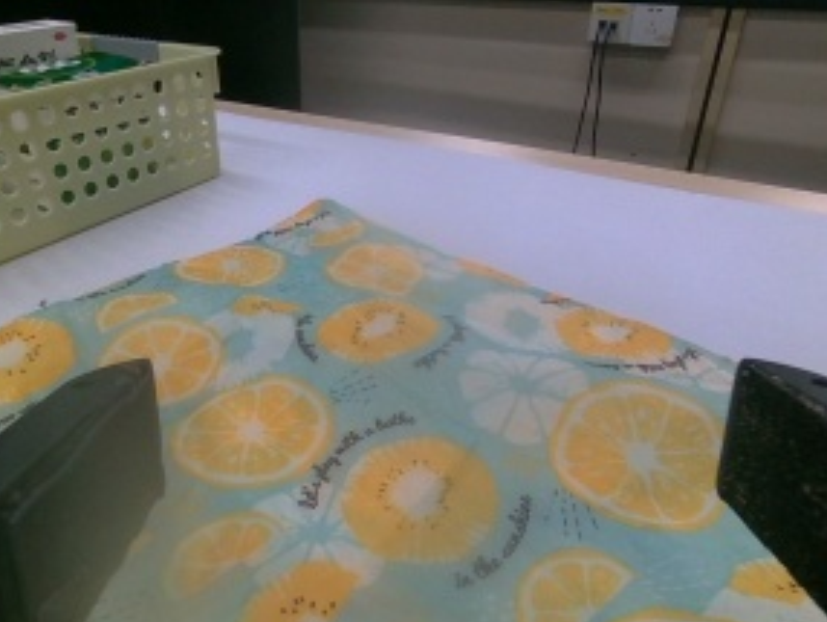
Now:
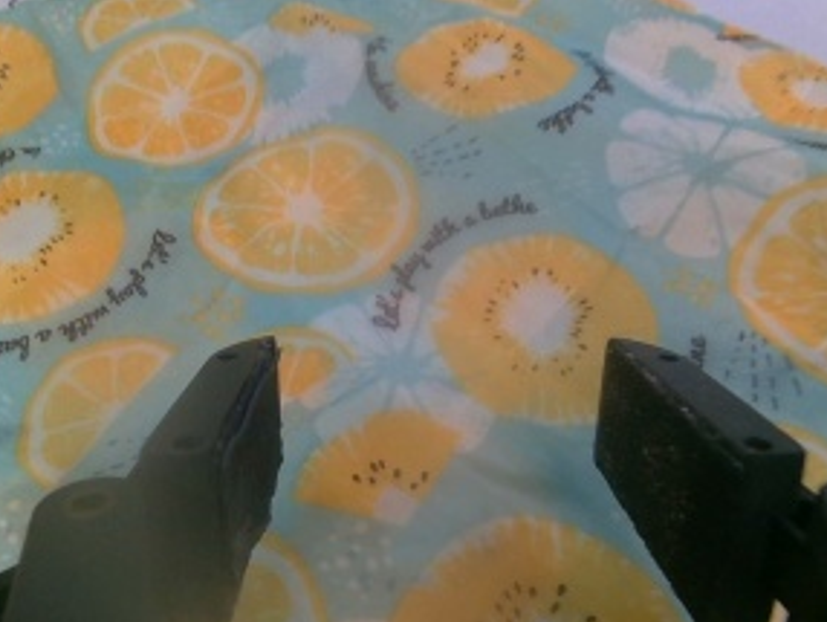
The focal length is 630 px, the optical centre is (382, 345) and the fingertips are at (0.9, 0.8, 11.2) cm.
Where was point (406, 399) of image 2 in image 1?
[320, 553]
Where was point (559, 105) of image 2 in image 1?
[427, 351]
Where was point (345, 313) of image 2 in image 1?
[279, 499]
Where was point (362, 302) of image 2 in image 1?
[291, 491]
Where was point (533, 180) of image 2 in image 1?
[412, 401]
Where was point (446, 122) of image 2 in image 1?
[352, 367]
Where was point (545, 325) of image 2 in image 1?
[421, 497]
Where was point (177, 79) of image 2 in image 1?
[163, 349]
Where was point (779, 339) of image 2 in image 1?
[581, 493]
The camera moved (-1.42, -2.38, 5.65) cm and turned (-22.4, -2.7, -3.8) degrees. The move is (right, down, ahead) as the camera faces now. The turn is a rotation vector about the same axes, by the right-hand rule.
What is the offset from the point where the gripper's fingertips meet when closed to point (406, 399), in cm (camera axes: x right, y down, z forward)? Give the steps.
In image 1: (320, 553)
Lens distortion: small
Without the rotation = (320, 553) rotated by (22.4, 2.7, 3.8) degrees = (347, 296)
Shift in y = 296 - 399 = -103 px
Pixels from centre = 296 - 345 = -49 px
Depth = (focal length * move down - pixels from centre * move ahead) / shift = (630 * (-2.38) - (-49) * 5.65) / (-103) = (-1499.4 - (-276.85)) / (-103) = -1222.55 / (-103) = 11.9 cm
Right of the camera = (x - centre x) * depth / focal length = (406 - 382) * 11.9 / 630 = 0.5 cm
Down from the camera = (y - centre y) * depth / focal length = (399 - 345) * 11.9 / 630 = 1.0 cm
Offset = (right, down, depth) - fingertips = (0.5, 1.0, 11.9) - (0.9, 0.8, 11.2) = (-0.4, 0.2, 0.7) cm
If I closed now, would that point be between the fingertips? yes
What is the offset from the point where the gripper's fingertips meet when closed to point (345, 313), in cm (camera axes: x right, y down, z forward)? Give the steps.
In image 1: (279, 499)
Lens distortion: small
Without the rotation = (279, 499) rotated by (22.4, 2.7, 3.8) degrees = (309, 243)
Shift in y = 243 - 313 = -70 px
Pixels from centre = 243 - 345 = -102 px
Depth = (focal length * move down - pixels from centre * move ahead) / shift = (630 * (-2.38) - (-102) * 5.65) / (-70) = (-1499.4 - (-576.3)) / (-70) = -923.1 / (-70) = 13.2 cm
Right of the camera = (x - centre x) * depth / focal length = (345 - 382) * 13.2 / 630 = -0.8 cm
Down from the camera = (y - centre y) * depth / focal length = (313 - 345) * 13.2 / 630 = -0.7 cm
Offset = (right, down, depth) - fingertips = (-0.8, -0.7, 13.2) - (0.9, 0.8, 11.2) = (-1.7, -1.5, 2.0) cm
If I closed now, would that point be between the fingertips? no
